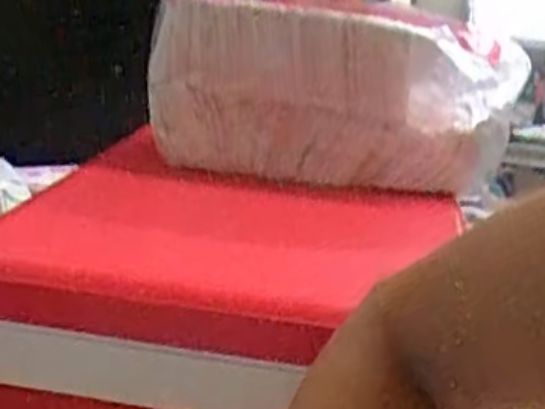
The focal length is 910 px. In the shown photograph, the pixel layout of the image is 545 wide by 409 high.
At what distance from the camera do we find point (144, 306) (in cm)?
47.5

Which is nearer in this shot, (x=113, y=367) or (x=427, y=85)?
(x=113, y=367)

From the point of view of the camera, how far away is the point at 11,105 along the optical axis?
107.3 centimetres

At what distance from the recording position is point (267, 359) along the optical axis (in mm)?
469

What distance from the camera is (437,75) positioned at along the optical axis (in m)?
0.78

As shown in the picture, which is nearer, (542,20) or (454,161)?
(454,161)

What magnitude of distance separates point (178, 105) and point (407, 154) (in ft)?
0.62

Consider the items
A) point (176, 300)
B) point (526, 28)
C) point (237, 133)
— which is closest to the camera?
point (176, 300)

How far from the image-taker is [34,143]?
1201 mm

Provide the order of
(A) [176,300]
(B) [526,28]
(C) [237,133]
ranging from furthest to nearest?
(B) [526,28] > (C) [237,133] > (A) [176,300]

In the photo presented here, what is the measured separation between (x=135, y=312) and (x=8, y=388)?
0.09 metres

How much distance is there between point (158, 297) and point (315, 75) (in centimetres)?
32.7

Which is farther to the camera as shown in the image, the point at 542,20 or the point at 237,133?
the point at 542,20

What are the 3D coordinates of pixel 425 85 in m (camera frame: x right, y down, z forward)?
(0.128, -0.099, 0.763)

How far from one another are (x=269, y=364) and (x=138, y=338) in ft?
0.23

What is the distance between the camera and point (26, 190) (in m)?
1.14

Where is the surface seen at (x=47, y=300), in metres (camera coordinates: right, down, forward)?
(-0.118, 0.050, 0.476)

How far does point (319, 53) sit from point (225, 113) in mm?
90

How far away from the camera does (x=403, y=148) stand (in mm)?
715

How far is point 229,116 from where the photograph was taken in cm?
74.5

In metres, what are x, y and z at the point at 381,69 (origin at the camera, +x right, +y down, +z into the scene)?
(0.089, -0.111, 0.748)

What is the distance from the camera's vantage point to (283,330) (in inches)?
18.18

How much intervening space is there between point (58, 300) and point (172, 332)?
63 millimetres
